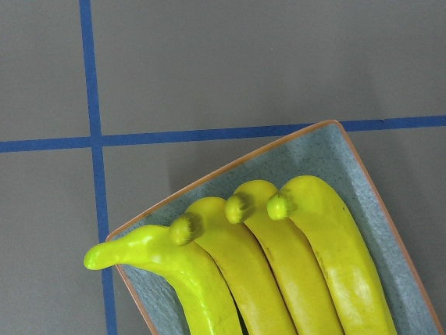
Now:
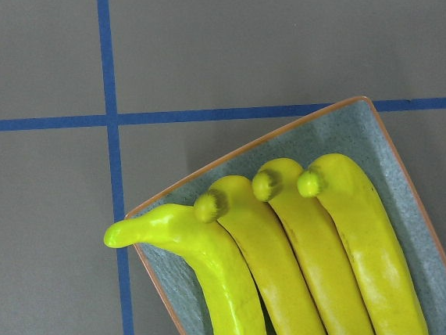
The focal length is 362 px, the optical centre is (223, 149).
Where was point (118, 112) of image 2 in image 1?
[102, 134]
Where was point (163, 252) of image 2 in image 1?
[144, 271]
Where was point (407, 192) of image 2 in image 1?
[378, 210]
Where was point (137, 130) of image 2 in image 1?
[121, 151]
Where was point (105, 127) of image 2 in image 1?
[89, 149]
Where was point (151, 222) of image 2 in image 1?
[129, 244]
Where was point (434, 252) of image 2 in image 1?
[406, 268]
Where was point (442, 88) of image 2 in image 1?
[413, 108]
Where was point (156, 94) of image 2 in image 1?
[139, 116]
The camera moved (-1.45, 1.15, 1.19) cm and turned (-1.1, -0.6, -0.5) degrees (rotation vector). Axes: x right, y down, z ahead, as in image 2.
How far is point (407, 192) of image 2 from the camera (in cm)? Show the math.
In image 1: (378, 210)
Lens distortion: small
With the camera's turn undone = (378, 210) rotated by (1.1, 0.6, 0.5) degrees = (382, 205)
Parallax in x = 382 - 407 = -25 px
Pixels from centre = 382 - 223 = 159 px
Depth = (focal length * move right - pixels from centre * move ahead) / parallax = (362 * (-1.45) - 159 * 1.19) / (-25) = (-524.9 - 189.21) / (-25) = -714.11 / (-25) = 28.6 cm
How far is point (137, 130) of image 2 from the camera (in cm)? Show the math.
In image 1: (121, 151)
Lens distortion: small
With the camera's turn undone = (121, 151) rotated by (1.1, 0.6, 0.5) degrees = (125, 143)
Parallax in y = 143 - 130 = 13 px
Pixels from centre = 143 - 149 = -6 px
Depth = (focal length * move down - pixels from centre * move ahead) / parallax = (362 * 1.15 - (-6) * 1.19) / 13 = (416.3 - (-7.14)) / 13 = 423.44 / 13 = 32.6 cm
